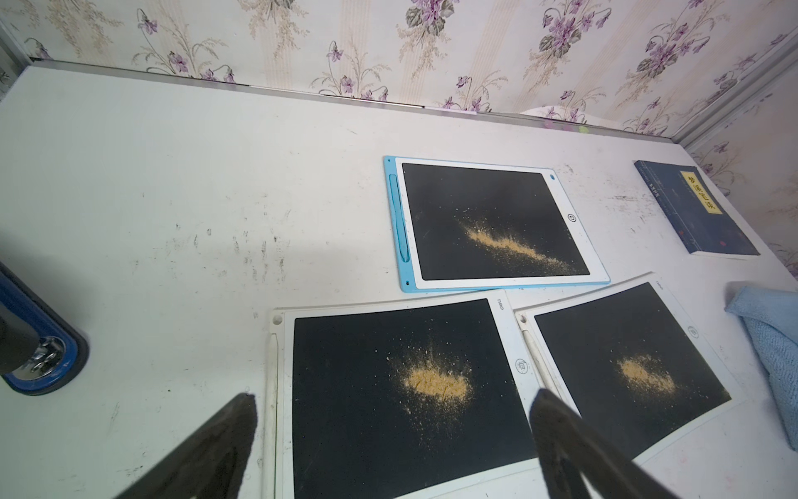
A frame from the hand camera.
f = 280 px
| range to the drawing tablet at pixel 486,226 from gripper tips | 12 in |
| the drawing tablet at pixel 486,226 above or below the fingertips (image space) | above |
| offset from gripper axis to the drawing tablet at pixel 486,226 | right by 5 in and down by 2 in |
